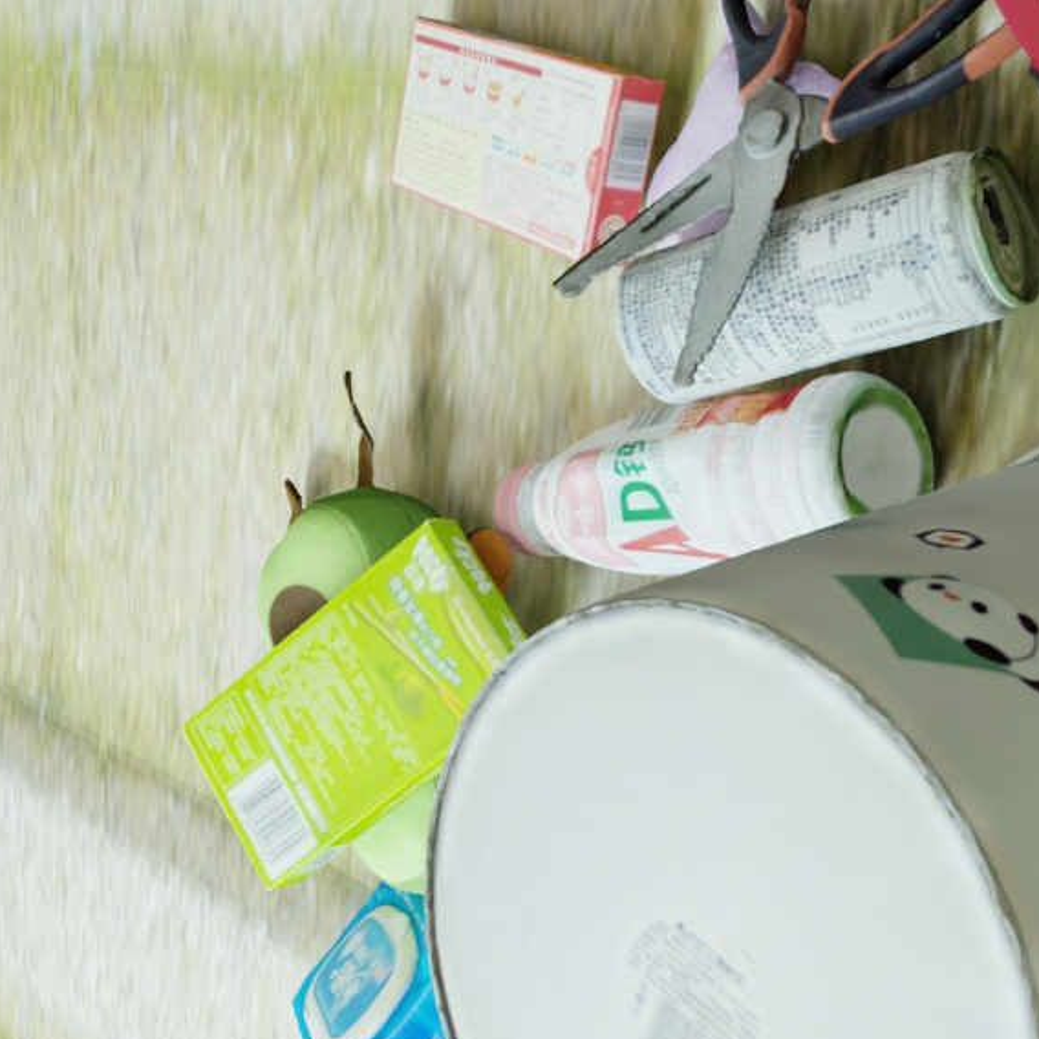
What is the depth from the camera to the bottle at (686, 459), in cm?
65.4
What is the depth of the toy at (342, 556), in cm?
77.3
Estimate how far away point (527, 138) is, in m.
0.70
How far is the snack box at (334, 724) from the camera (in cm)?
70.5
